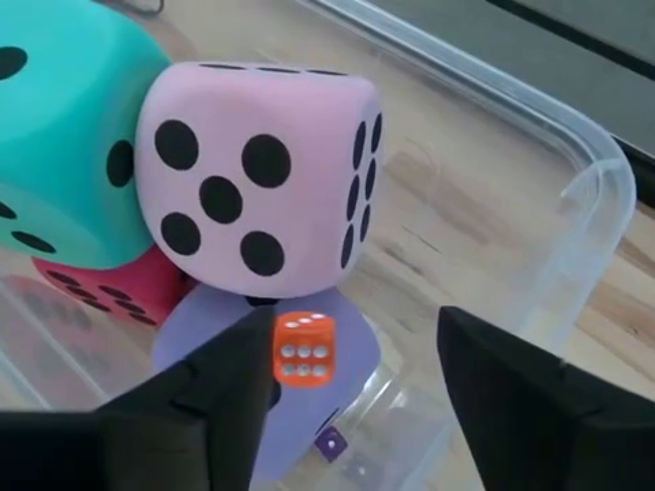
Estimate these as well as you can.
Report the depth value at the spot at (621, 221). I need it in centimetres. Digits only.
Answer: 13.9
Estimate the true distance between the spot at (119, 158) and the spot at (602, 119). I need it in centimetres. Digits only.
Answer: 173.5
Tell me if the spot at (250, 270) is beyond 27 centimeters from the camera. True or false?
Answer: false
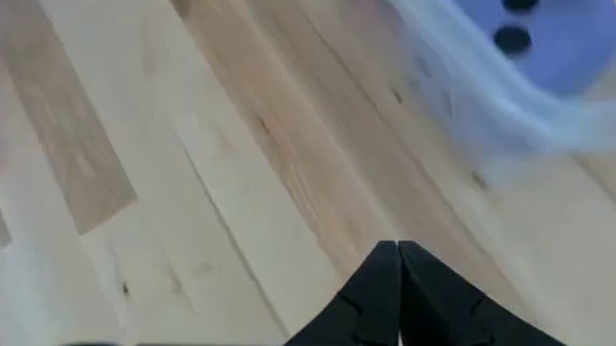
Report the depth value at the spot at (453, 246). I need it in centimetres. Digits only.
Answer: 25.1
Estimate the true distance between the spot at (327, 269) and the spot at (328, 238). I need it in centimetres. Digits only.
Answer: 1.9
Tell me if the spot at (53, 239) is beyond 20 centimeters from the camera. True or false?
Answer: true
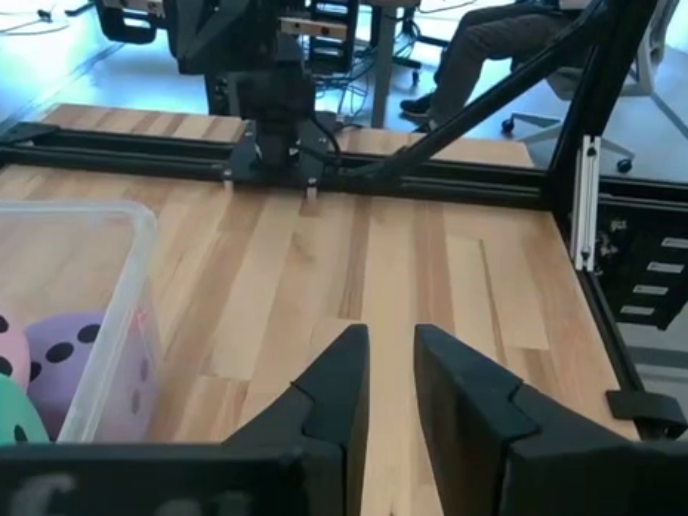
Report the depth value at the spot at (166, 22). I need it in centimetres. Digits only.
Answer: 32.4
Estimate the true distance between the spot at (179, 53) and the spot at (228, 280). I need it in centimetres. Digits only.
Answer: 25.6
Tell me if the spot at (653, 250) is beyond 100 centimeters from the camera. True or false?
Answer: false
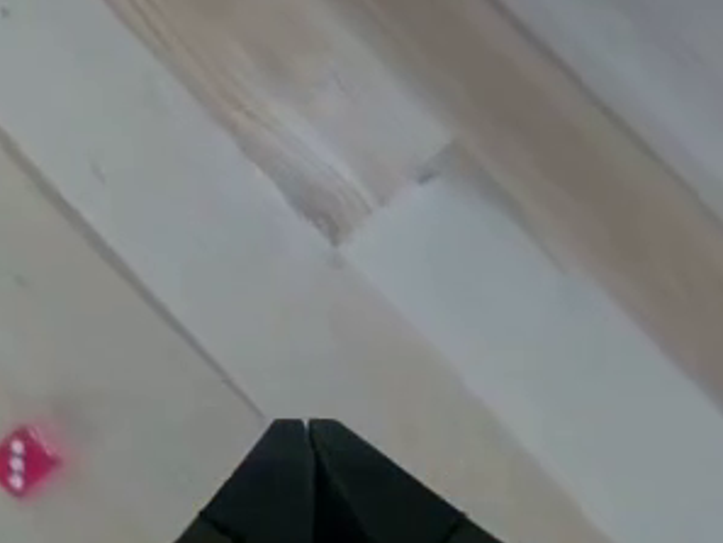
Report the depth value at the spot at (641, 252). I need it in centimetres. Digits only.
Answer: 22.2
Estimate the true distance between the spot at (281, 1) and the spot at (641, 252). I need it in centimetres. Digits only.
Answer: 11.7
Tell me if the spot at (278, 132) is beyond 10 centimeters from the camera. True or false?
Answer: true
